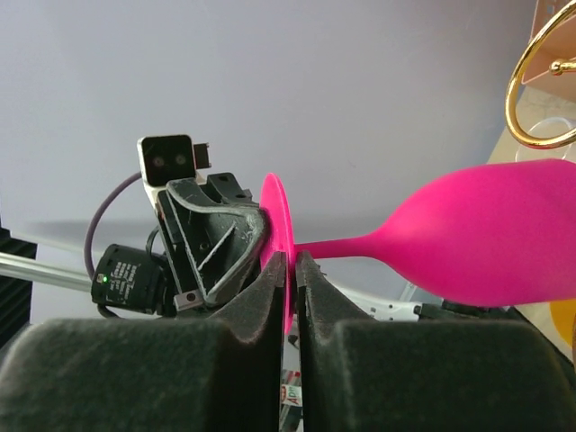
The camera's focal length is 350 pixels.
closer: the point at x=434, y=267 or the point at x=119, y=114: the point at x=434, y=267
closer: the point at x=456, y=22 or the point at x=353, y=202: the point at x=456, y=22
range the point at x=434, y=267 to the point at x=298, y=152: 55.5 centimetres
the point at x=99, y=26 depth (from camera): 60.4 centimetres
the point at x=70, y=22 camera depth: 60.1 centimetres
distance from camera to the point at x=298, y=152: 69.8 centimetres
